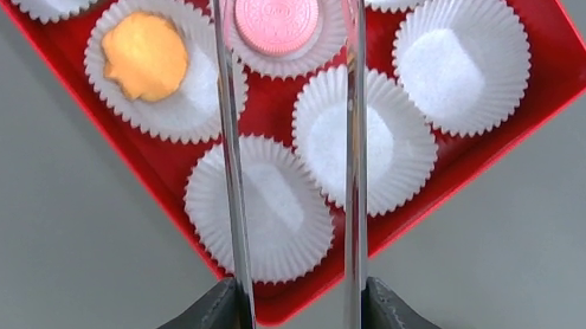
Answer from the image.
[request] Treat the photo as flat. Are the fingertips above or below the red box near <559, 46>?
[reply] Below.
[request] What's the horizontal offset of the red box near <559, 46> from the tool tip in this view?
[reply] Right by 0.124 m.
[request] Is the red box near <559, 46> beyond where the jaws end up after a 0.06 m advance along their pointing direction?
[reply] Yes.
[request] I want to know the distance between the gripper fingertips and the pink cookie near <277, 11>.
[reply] About 0.168 m.
